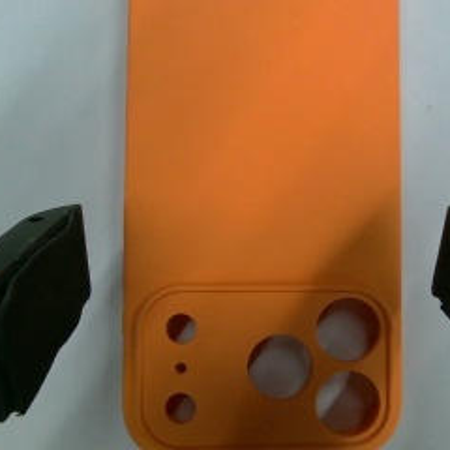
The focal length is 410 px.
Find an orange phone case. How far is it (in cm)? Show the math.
Position in the image: (265, 192)
Edges: (126, 224), (400, 224)
Apparent size = 400 - 126 = 274 px
Actual size ≈ 7.3 cm
Distance from the camera = focal length · actual size / apparent size = 410 · 7.3 / 274 = 10.9 cm
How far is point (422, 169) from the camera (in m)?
0.122
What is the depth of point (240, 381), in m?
0.104
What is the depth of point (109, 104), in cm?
11.8
